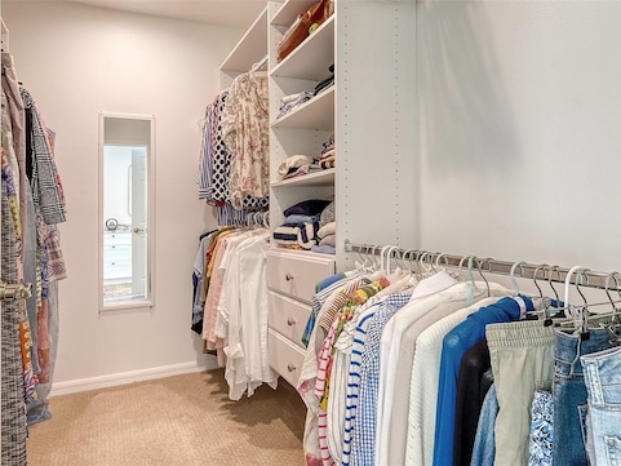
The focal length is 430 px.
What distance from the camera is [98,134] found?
2.83 meters

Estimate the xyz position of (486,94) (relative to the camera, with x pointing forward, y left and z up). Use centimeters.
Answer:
(146, -57, 45)

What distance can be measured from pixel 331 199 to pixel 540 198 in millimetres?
1127

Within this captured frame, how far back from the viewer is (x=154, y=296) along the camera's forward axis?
3.02m

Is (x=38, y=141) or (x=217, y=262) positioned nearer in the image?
(x=38, y=141)

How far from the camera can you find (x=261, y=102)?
8.10 ft

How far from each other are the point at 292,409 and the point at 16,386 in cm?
162

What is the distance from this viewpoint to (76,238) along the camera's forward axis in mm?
2785

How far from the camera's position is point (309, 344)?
1356mm

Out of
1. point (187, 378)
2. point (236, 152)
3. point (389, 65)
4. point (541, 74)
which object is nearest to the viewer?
point (541, 74)

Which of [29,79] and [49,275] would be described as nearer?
[49,275]

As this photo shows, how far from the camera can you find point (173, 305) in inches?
121

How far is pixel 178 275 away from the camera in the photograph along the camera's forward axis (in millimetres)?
3096

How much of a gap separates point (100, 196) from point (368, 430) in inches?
98.4

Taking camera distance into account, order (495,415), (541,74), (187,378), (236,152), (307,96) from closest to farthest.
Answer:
(495,415), (541,74), (307,96), (236,152), (187,378)

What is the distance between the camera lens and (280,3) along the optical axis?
2206 mm

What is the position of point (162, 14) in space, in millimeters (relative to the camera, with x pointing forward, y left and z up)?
(2962, 1036, 1518)

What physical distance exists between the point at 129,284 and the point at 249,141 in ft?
4.61

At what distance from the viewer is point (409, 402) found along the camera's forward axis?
927 mm

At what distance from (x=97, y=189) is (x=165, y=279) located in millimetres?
775

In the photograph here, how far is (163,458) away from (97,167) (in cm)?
188

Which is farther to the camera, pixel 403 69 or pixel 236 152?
pixel 236 152

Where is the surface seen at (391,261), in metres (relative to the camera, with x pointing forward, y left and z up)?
(1.51, -0.28, -0.10)
